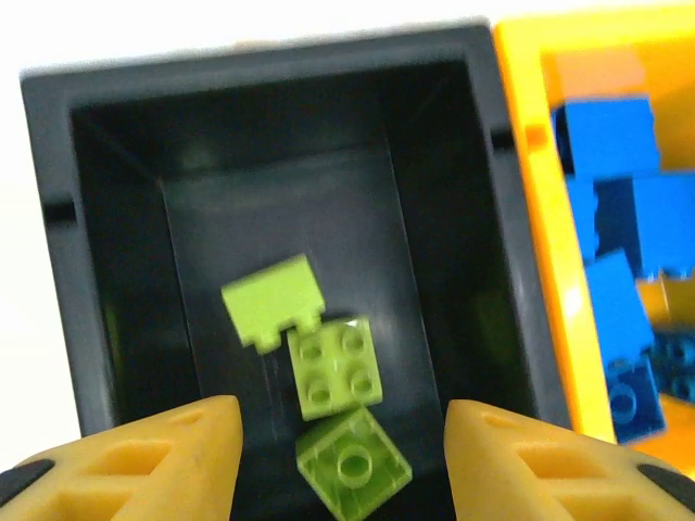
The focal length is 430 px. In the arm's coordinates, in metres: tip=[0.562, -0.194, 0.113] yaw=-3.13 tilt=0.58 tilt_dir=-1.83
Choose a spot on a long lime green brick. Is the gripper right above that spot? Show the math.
Long lime green brick: pixel (351, 464)
Going straight down, the gripper lands at: (312, 373)
Offset right in the picture ≈ 0.016 m
Offset up in the picture ≈ -0.033 m
Picture right, in the arm's axes = (cos(yaw), sin(yaw)) = (cos(-3.13), sin(-3.13)) = (-1.000, -0.012)
Picture up, in the arm's axes = (-sin(yaw), cos(yaw)) = (0.012, -1.000)
Move = offset right × picture right + offset up × picture up = 0.016 × (-1.000, -0.012) + (-0.033) × (0.012, -1.000) = (-0.016, 0.033) m
Goal = tip + move = (0.562, -0.194) + (-0.016, 0.033) = (0.546, -0.161) m
Length of the move = √((-0.016)² + 0.033²) = 0.037 m
Lined up (within 0.02 m)? 0.037 ≥ 0.02, so no
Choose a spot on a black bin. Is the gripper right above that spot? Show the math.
Black bin: pixel (363, 156)
Going straight down, the gripper lands at: (312, 373)
Offset right in the picture ≈ 0.022 m
Offset up in the picture ≈ 0.090 m
Picture right, in the arm's axes = (cos(yaw), sin(yaw)) = (cos(-3.13), sin(-3.13)) = (-1.000, -0.012)
Picture up, in the arm's axes = (-sin(yaw), cos(yaw)) = (0.012, -1.000)
Move = offset right × picture right + offset up × picture up = 0.022 × (-1.000, -0.012) + 0.090 × (0.012, -1.000) = (-0.021, -0.090) m
Goal = tip + move = (0.562, -0.194) + (-0.021, -0.090) = (0.541, -0.284) m
Length of the move = √((-0.021)² + (-0.090)²) = 0.092 m
Lined up (within 0.02 m)? 0.092 ≥ 0.02, so no
